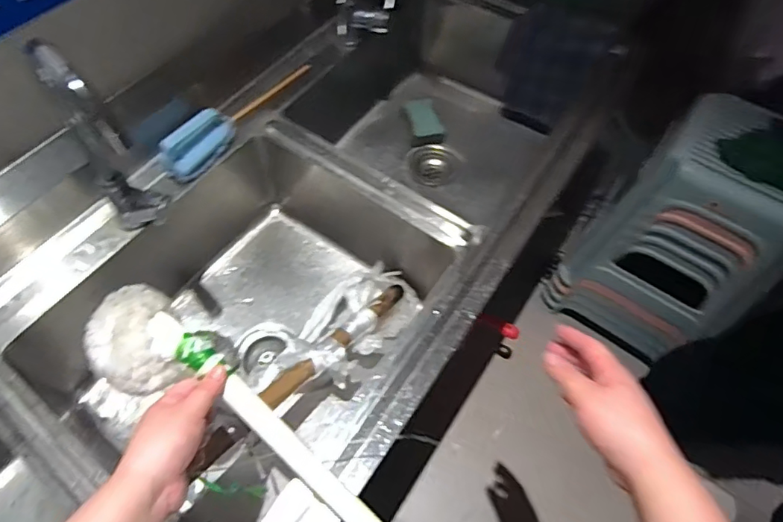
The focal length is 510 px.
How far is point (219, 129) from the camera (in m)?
0.864
